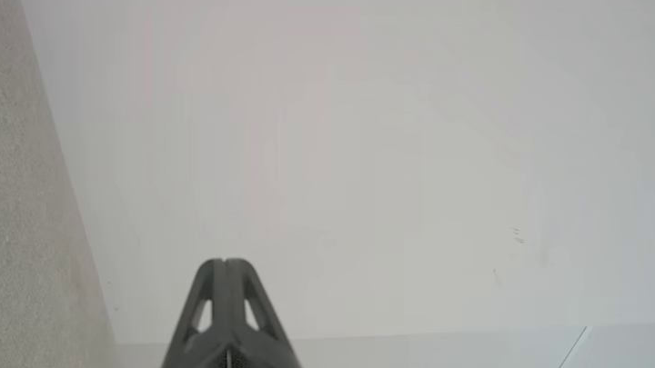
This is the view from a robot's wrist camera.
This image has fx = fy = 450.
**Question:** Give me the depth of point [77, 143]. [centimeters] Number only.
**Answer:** 52.7

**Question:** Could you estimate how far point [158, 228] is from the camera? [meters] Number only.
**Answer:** 0.613

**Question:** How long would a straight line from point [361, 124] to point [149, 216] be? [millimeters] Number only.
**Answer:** 316

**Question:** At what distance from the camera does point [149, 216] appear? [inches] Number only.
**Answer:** 23.6

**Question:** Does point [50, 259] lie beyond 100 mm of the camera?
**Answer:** Yes.

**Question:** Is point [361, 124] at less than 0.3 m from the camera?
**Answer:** No.

